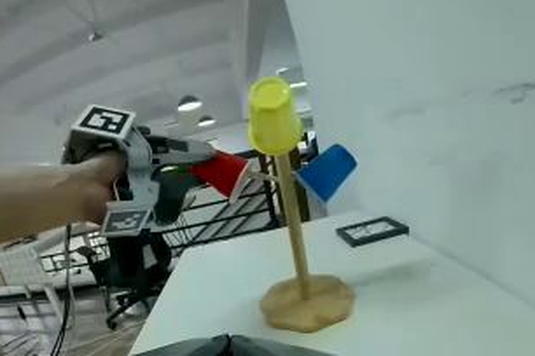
teleop here, will the yellow cup at [275, 124] fit between the pads at 4 centimetres open?
no
